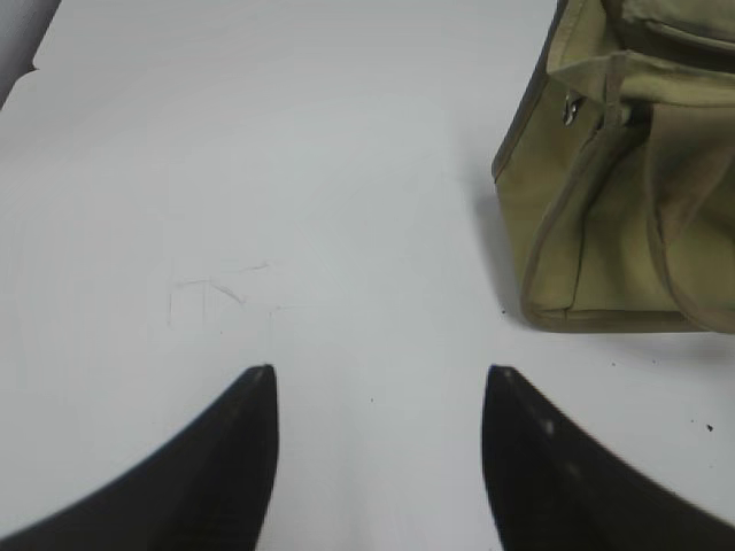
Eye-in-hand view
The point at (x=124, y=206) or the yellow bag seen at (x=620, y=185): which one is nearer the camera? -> yellow bag seen at (x=620, y=185)
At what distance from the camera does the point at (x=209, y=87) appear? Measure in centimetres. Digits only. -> 54.7
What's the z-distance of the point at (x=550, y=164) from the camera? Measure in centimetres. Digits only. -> 37.4
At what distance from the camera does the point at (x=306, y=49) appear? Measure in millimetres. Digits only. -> 602
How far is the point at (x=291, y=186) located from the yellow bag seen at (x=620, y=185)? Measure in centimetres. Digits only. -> 25.1
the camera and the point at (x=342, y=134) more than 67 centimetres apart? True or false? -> false
